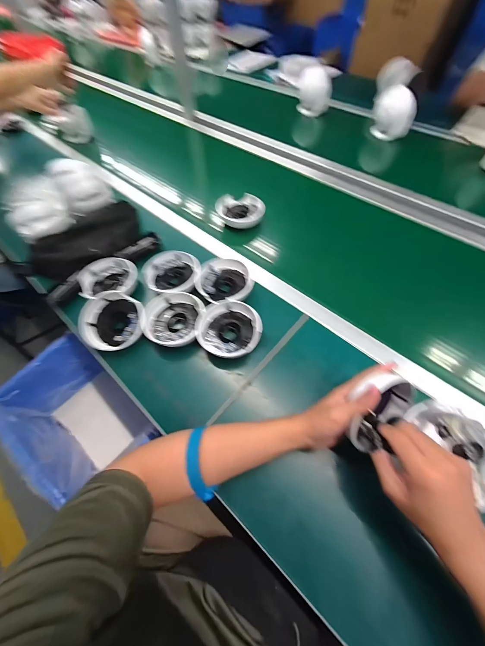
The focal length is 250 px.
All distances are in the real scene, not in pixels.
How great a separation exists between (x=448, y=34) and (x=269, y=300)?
8.211 ft

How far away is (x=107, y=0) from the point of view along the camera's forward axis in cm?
145.7

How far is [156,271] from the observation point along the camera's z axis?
1.870ft

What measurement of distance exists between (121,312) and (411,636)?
633 mm

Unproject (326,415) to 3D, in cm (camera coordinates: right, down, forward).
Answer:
(11.1, 12.3, 32.6)

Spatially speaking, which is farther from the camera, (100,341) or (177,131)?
(177,131)

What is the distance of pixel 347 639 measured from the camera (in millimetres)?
288

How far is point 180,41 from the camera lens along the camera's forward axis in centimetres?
82.0

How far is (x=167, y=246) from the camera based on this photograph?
2.048ft

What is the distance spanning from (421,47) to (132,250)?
83.82 inches

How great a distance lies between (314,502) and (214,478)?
0.15m

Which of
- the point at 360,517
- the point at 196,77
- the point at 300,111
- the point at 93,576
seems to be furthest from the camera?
the point at 196,77

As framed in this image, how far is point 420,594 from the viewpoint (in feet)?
0.93

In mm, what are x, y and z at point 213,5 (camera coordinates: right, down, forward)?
(-163, -1780, 1378)

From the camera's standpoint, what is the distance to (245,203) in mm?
686

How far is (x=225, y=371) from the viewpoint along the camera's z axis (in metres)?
0.47

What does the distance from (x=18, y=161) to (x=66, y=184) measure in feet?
2.65

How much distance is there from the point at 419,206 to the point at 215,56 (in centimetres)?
175.9

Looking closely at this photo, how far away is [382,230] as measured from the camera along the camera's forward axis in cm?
76.7

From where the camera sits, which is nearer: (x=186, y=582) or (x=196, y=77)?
(x=186, y=582)

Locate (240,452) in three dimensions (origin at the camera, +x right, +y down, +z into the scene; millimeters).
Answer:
(-3, 179, 341)

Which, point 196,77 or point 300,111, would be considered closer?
point 300,111

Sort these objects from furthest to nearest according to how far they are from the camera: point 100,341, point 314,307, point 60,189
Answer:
point 60,189 > point 314,307 > point 100,341
